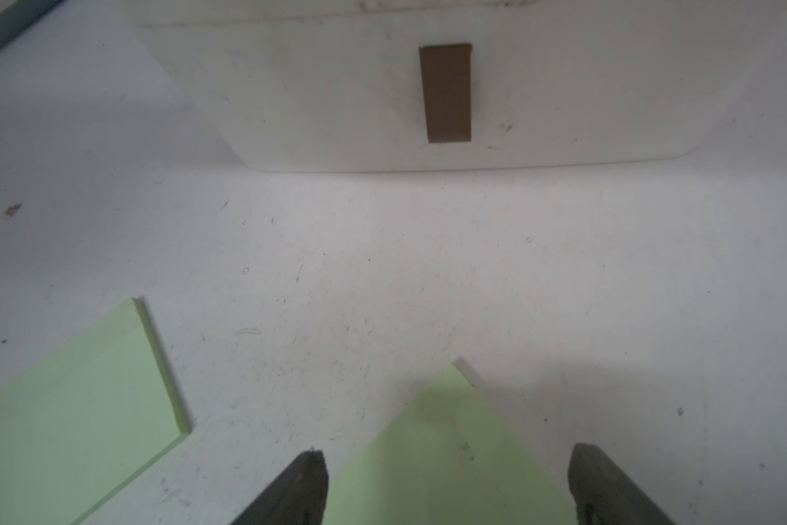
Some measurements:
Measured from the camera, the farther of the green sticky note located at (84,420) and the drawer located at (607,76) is the green sticky note.
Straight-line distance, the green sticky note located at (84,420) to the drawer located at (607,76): 25.8 cm.
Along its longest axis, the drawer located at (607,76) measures 22.3 cm.
